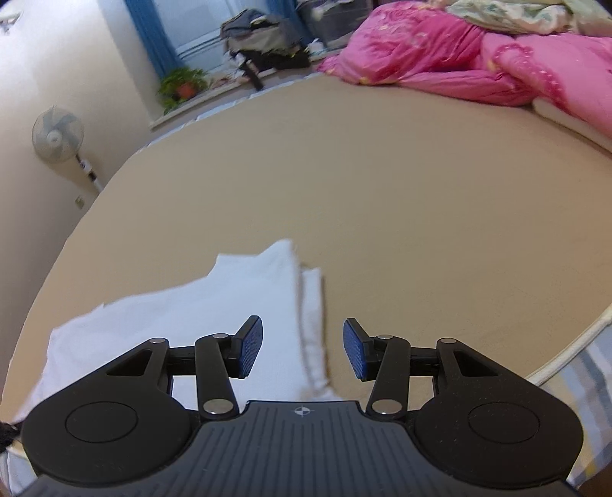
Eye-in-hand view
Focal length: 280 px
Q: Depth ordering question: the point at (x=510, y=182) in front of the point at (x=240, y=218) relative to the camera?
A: yep
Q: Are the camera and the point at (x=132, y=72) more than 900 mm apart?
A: yep
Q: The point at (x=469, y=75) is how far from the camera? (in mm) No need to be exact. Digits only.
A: 581
